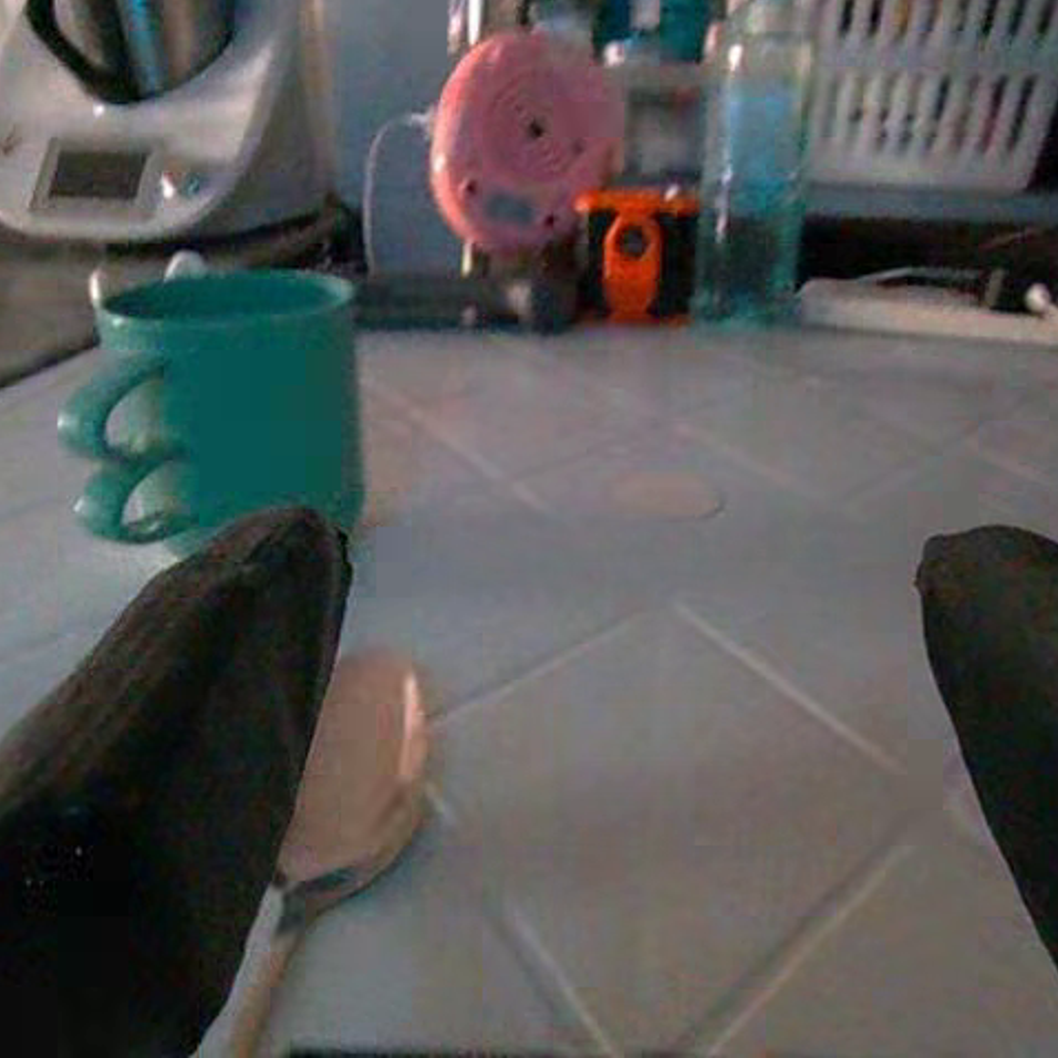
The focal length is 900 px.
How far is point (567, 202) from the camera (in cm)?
62.4
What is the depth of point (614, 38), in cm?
69.5
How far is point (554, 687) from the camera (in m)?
0.25
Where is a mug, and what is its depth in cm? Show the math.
Pixel: (233, 406)
Opposite edges: (63, 408), (360, 394)
Span in pixels = √((360 − 63)² + (408 − 394)²) = 297 px
True span ≈ 8.6 cm
Distance = focal length × true span / span in pixels = 900 × 8.6 / 297 = 26.1 cm
